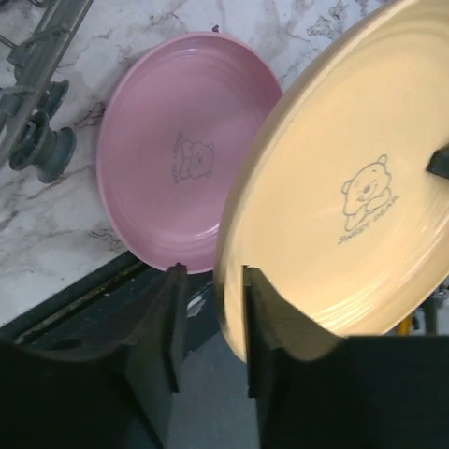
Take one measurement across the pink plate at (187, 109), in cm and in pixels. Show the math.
True size ≈ 18.3 cm
Edge pixels: (133, 253), (221, 34)
Size in pixels = sqrt((221 - 133)^2 + (253 - 34)^2) = 236 px
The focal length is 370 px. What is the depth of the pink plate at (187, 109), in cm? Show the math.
Distance from the camera = focal length * true size / size in pixels = 370 * 18.3 / 236 = 28.7 cm
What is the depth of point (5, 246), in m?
0.249
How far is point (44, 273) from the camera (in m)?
0.272
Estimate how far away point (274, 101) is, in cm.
34.7
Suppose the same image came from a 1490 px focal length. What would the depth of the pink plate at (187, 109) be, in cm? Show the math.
Distance from the camera = focal length * true size / size in pixels = 1490 * 18.3 / 236 = 115.5 cm
